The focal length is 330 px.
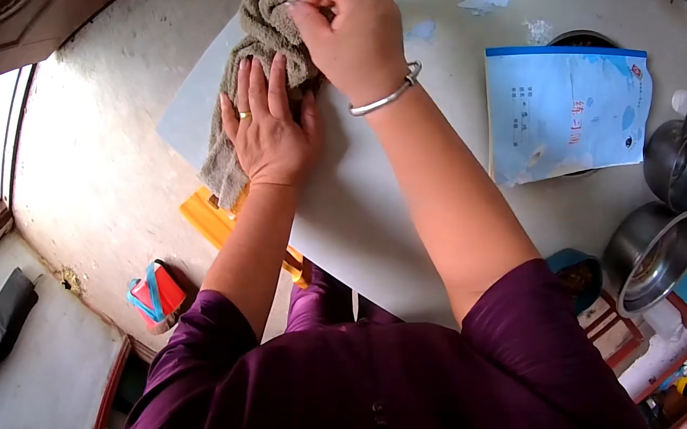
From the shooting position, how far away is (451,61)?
1.096ft

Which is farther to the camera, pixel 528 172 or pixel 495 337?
pixel 528 172

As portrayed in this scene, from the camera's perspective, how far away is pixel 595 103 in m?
0.302

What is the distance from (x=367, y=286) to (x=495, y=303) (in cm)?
26.8

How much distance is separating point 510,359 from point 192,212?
77.6 cm

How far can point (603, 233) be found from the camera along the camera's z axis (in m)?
0.461

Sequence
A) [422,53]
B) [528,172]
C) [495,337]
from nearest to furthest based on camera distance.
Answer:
[495,337] → [422,53] → [528,172]

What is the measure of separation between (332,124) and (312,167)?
0.054 m

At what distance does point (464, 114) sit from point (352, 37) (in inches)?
7.78

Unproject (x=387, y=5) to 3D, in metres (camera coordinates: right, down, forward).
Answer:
(0.026, -0.158, 0.215)

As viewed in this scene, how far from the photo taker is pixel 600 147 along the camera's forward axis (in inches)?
13.30

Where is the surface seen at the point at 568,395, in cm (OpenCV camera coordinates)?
(14.1, 12.7, 16.0)

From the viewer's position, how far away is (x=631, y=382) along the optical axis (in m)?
1.541

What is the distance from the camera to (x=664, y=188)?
358 millimetres

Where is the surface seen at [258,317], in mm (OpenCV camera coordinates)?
(-92, 106, 326)

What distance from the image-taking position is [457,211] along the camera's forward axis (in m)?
0.246

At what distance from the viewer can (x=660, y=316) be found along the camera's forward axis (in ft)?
4.496

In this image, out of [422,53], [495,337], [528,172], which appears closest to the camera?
[495,337]

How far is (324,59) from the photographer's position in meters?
0.231

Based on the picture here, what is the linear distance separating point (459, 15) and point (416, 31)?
0.054 meters

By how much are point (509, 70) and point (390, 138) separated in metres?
0.185

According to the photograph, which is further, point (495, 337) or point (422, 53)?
point (422, 53)
